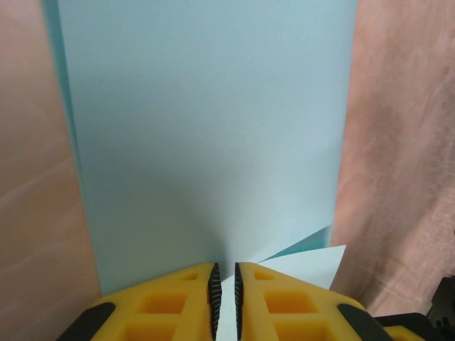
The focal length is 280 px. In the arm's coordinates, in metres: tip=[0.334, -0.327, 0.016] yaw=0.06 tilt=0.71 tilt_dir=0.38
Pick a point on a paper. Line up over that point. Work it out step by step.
Paper: pixel (209, 102)
Where the gripper would land: (218, 270)
Error right in the image ~ -0.005 m
Error up in the image ~ 0.056 m
Image right, in the arm's axes = (cos(yaw), sin(yaw)) = (cos(0.06), sin(0.06)) = (0.998, 0.060)
Image up, in the arm's axes = (-sin(yaw), cos(yaw)) = (-0.060, 0.998)
Move = error right * image right + error up * image up = -0.005 * (0.998, 0.060) + 0.056 * (-0.060, 0.998) = (-0.008, 0.056) m
Target = tip + move = (0.334, -0.327) + (-0.008, 0.056) = (0.326, -0.271) m
Length of the move = sqrt((-0.008)**2 + 0.056**2) = 0.057 m
Already lined up (within 0.02 m)? 0.057 >= 0.02, so no
